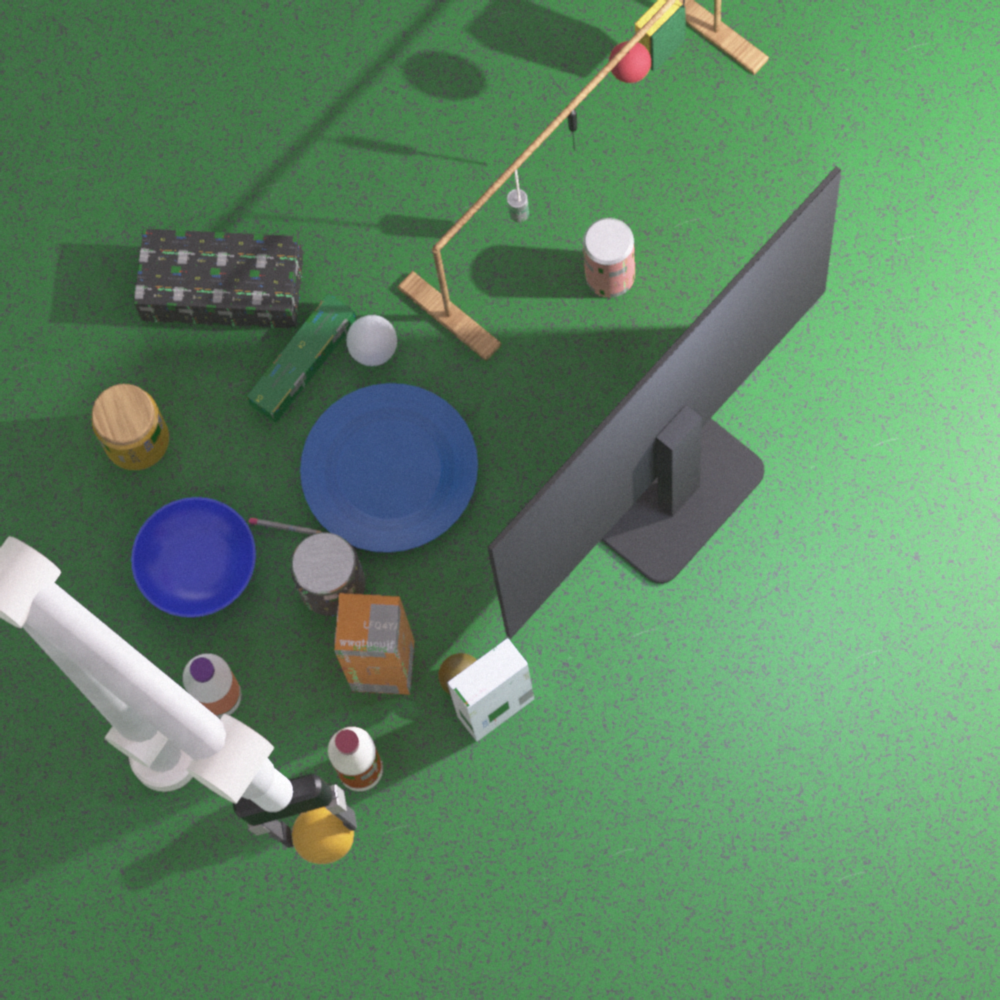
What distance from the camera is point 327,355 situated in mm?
3817

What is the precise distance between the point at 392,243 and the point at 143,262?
33.7 cm

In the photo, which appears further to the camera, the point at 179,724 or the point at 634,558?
the point at 634,558

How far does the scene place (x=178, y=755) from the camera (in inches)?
142.42

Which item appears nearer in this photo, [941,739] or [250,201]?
[941,739]

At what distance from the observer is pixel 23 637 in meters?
3.729

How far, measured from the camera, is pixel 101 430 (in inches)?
145.43

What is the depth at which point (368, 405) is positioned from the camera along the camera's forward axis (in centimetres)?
378.7

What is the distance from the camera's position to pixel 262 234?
3.815 m

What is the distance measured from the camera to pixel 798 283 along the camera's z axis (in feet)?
11.592

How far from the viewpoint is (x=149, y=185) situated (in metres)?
3.918

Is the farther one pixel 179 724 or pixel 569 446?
pixel 569 446

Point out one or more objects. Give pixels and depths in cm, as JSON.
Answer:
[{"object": "box", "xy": [374, 643], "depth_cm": 348.1}, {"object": "sponge", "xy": [663, 32], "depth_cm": 375.5}]

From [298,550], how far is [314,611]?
0.108m

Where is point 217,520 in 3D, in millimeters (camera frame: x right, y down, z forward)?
(-370, 27, 3745)

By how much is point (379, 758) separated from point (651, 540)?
17.88 inches

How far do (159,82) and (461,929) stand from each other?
125.7 cm

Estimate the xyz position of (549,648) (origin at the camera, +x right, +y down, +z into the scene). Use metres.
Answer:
(0.064, 0.191, 3.683)
